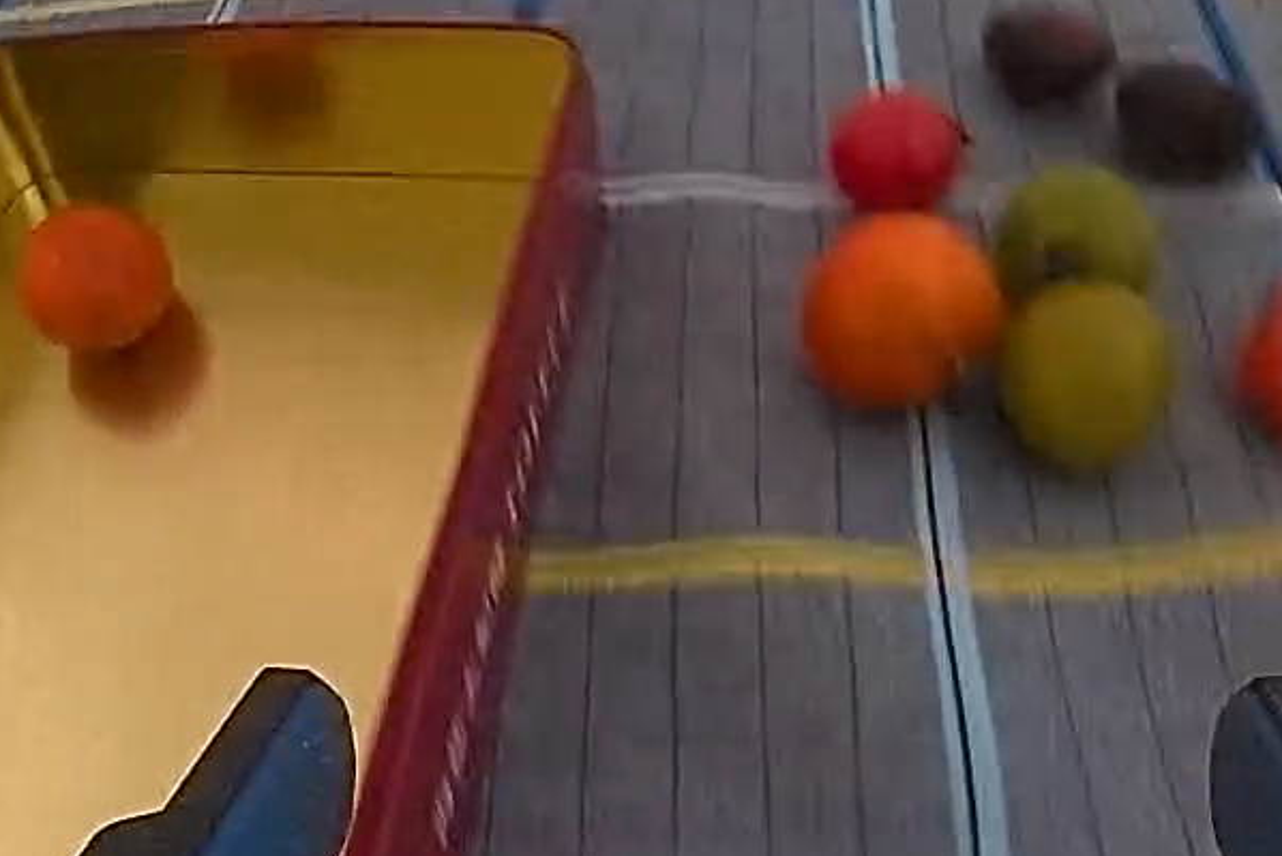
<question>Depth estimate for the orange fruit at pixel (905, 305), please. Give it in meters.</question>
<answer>0.26 m</answer>
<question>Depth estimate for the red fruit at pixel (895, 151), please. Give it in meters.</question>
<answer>0.31 m</answer>
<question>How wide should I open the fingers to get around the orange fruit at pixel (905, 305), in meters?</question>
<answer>0.04 m</answer>
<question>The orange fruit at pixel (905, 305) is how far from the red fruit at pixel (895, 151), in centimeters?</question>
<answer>6 cm</answer>
